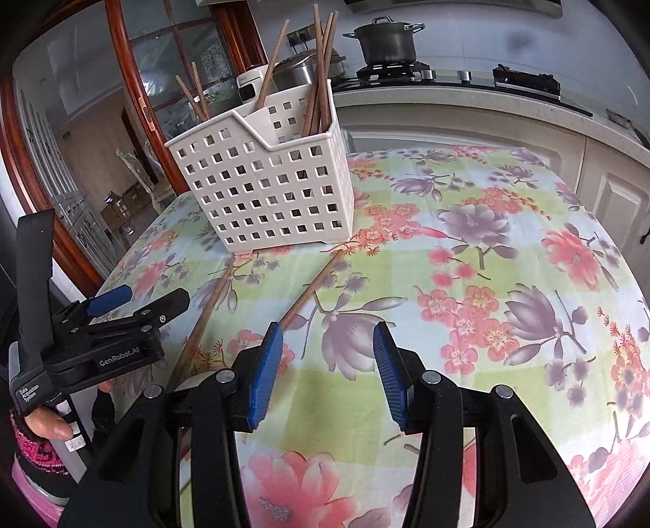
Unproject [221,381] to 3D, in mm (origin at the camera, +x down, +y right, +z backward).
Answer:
(38, -36, -73)

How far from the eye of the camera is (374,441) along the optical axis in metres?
0.116

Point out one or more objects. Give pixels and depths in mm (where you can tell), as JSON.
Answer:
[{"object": "chopstick", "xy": [311, 290], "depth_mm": 205}, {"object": "dark pot", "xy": [387, 41]}, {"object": "table", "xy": [508, 263], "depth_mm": 175}]

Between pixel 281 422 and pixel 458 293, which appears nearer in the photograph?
pixel 281 422

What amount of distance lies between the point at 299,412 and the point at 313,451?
0.028m

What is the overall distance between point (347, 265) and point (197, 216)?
12.79 inches

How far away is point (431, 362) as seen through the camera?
141 millimetres

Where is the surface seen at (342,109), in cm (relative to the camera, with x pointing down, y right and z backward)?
(-45.7, 4.5, -61.6)

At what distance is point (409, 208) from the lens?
0.859 ft

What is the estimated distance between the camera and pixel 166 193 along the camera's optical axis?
2059mm

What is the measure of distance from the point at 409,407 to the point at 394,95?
637mm

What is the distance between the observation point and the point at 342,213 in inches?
8.60

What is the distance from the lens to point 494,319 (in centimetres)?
14.6

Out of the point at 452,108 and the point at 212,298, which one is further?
the point at 452,108

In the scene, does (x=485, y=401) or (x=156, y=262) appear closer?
(x=485, y=401)

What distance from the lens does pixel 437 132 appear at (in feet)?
1.682

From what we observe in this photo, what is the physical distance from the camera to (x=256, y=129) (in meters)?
0.201

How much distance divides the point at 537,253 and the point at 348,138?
2.163 feet
